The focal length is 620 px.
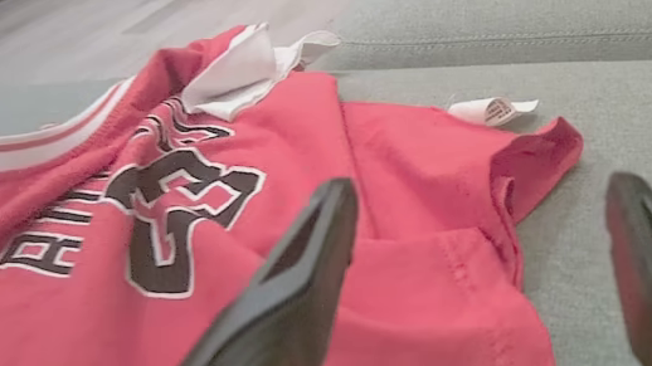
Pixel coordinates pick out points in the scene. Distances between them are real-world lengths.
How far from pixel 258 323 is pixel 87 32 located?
205.7cm

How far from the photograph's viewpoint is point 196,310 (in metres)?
0.249

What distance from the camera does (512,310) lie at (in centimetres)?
19.1

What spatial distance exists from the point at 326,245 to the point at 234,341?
0.021 metres

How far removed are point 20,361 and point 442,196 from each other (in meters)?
0.147

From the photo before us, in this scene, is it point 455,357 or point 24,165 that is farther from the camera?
point 24,165

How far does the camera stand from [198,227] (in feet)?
0.866

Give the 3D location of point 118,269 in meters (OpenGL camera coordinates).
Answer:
(-0.074, -0.032, -0.254)

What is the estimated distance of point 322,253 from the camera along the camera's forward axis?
9.3 cm

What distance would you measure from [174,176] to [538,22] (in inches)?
14.39

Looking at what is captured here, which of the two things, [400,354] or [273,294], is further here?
[400,354]

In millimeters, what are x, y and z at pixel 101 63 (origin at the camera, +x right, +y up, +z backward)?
(-556, 306, -1718)

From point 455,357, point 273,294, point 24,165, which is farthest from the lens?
point 24,165

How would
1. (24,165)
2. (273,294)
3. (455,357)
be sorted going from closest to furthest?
1. (273,294)
2. (455,357)
3. (24,165)

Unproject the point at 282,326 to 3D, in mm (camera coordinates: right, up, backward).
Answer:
(-5, -18, -83)

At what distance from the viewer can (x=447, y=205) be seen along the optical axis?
0.787 feet

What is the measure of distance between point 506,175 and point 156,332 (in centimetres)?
14.1

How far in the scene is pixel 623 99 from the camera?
1.064 ft

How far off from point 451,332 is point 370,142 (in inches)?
5.59

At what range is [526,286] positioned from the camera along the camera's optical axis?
0.221 m

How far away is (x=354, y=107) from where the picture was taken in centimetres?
36.1

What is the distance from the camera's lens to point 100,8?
216.5 cm
